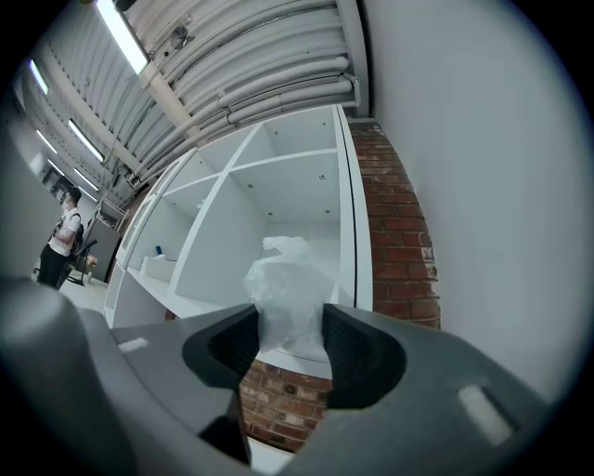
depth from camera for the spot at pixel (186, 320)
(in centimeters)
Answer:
5.2 cm
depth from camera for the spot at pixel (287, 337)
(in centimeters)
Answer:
8.8 cm
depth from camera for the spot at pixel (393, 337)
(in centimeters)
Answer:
4.1 cm
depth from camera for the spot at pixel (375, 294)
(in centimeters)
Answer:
37.0 cm
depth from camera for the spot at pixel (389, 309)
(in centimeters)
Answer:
33.8 cm
